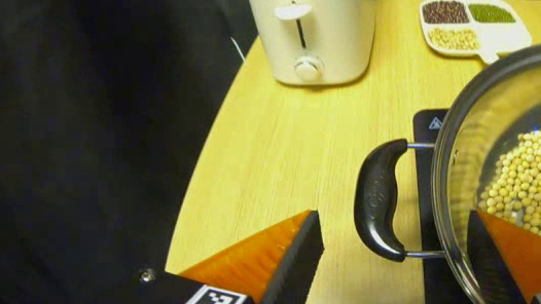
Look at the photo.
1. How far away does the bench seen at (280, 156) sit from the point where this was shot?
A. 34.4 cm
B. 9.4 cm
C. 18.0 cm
A
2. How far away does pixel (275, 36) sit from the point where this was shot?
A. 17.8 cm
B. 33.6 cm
B
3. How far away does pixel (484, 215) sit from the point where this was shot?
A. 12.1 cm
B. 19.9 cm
A
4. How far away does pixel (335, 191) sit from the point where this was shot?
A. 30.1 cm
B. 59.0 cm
A
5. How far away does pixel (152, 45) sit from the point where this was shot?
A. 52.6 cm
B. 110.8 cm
A
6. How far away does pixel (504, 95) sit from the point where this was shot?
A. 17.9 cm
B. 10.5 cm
A
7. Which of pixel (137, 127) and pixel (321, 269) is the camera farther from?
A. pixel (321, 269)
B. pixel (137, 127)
B
